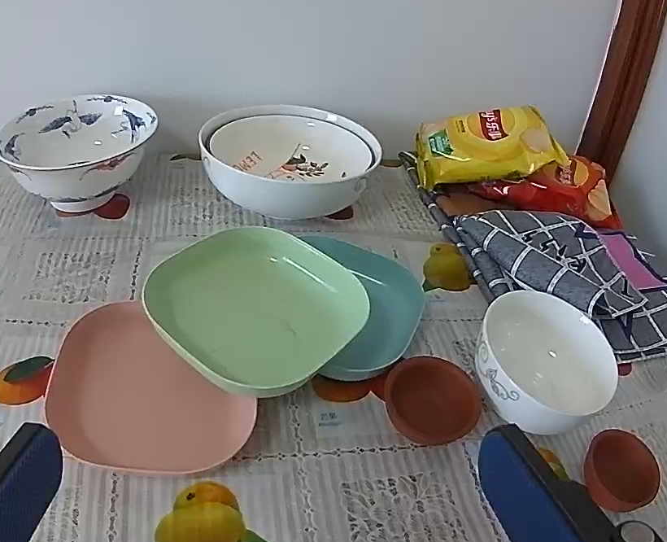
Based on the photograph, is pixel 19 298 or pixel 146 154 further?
pixel 146 154

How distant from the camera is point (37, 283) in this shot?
0.390m

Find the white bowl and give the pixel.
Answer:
(547, 360)

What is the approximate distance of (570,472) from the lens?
33.8 cm

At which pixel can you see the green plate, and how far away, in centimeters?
(256, 319), 36.1 centimeters

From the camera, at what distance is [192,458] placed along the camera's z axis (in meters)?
0.296

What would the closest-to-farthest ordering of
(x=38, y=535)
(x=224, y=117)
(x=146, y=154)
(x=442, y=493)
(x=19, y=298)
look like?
(x=38, y=535) → (x=442, y=493) → (x=19, y=298) → (x=224, y=117) → (x=146, y=154)

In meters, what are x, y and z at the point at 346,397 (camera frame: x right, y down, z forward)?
(0.010, 0.093, 0.361)

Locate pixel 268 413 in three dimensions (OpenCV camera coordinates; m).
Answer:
(-0.045, 0.100, 0.340)

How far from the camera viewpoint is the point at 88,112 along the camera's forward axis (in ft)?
1.716

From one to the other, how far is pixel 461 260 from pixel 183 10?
42.1cm

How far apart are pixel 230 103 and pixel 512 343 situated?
0.433m

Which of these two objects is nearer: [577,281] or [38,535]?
[38,535]

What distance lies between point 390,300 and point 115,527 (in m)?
0.286

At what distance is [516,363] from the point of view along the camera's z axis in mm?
399

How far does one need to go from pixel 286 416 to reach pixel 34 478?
0.878ft

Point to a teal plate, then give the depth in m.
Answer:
(382, 307), 0.430 m

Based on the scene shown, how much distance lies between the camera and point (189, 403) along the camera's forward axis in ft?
1.066

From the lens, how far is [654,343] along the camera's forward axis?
0.434m

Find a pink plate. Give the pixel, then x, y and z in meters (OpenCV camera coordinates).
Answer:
(142,400), at (-0.131, 0.090, 0.321)

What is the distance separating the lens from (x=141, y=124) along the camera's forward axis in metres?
0.508
